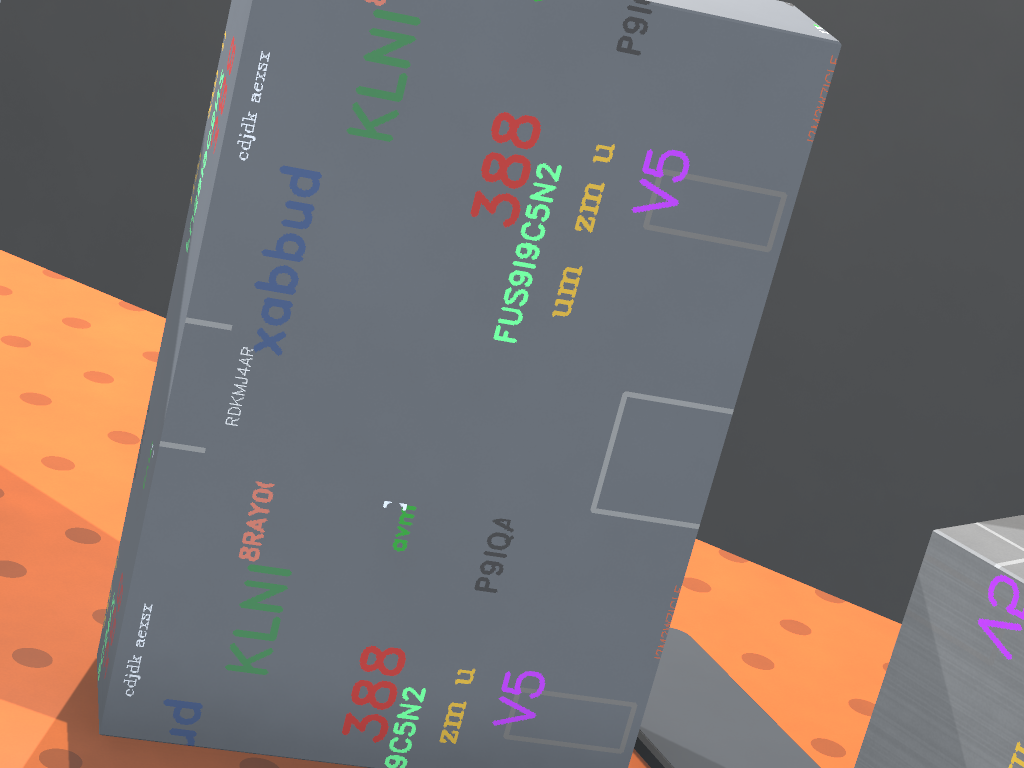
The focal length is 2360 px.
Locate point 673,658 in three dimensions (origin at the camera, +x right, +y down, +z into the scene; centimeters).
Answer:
(6.6, 11.2, 96.4)

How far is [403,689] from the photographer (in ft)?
2.712

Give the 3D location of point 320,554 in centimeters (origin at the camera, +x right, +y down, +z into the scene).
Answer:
(-6.5, 5.8, 80.1)

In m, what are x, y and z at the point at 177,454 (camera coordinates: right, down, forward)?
(-0.110, 0.023, 0.778)

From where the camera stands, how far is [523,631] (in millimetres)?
826

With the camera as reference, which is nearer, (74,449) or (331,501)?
(331,501)

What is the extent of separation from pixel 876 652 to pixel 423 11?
0.428 m

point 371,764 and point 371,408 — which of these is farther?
point 371,764

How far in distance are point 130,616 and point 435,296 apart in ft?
0.497

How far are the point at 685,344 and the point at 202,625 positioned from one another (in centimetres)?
19.0

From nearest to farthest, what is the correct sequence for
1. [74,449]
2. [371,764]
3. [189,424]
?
[189,424] < [371,764] < [74,449]

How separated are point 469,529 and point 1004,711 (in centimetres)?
19.5

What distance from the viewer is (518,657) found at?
830mm

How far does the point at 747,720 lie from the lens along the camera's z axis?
92.7 cm

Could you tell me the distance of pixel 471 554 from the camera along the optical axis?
81.2cm

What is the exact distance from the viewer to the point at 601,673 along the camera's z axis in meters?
0.838

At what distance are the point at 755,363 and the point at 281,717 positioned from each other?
51.8 centimetres

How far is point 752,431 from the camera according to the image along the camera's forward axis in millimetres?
1286

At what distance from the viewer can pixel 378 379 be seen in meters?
0.781

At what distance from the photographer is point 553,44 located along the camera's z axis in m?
0.749

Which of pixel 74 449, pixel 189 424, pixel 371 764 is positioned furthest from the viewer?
pixel 74 449

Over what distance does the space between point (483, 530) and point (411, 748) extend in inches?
3.45
